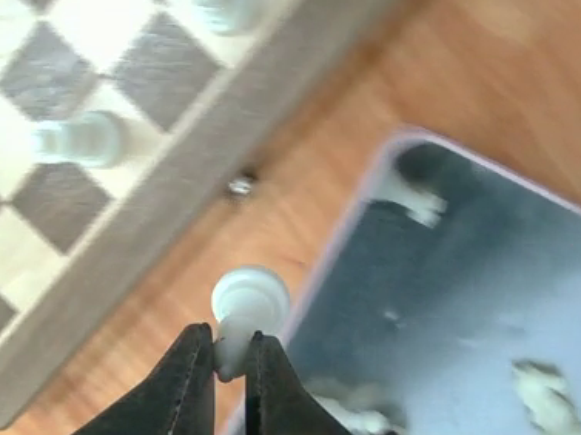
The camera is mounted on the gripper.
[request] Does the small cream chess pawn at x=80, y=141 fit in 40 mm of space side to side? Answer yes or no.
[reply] Yes
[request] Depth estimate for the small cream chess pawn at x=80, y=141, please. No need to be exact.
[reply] ~0.23 m
